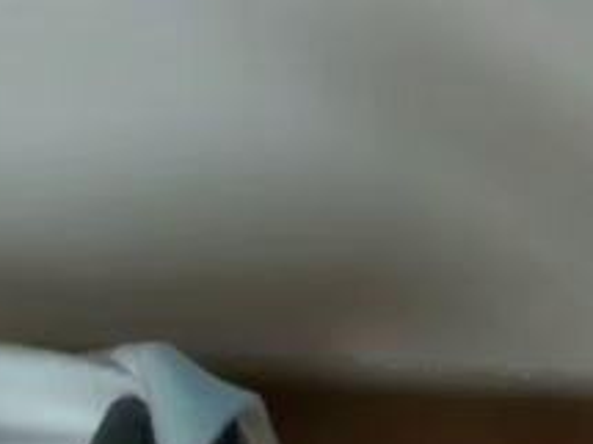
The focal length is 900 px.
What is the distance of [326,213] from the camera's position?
441 millimetres

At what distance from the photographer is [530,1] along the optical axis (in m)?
0.344

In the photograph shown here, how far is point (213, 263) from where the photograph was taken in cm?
47.0

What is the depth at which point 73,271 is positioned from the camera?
1.557 feet

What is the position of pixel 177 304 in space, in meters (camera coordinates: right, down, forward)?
(-0.067, 0.046, 0.501)

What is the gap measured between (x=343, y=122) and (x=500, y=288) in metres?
0.153

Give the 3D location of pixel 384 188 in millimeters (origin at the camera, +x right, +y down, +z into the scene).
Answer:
(39, -16, 427)

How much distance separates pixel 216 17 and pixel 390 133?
0.322 ft

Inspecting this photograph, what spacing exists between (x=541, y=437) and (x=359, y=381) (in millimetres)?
105

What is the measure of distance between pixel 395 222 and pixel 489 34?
119 mm

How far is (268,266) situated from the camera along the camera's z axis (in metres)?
0.473

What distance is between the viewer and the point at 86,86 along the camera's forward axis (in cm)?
36.9

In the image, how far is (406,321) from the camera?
517 mm

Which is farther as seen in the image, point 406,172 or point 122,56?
point 406,172

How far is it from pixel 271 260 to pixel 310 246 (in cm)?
2.2

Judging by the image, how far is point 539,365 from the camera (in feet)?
1.827

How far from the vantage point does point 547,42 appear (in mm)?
360

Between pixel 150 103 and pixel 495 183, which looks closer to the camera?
pixel 150 103

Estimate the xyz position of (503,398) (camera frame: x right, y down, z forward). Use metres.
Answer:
(0.119, 0.102, 0.561)

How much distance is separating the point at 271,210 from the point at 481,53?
0.128 meters

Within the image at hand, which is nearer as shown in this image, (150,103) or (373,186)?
(150,103)
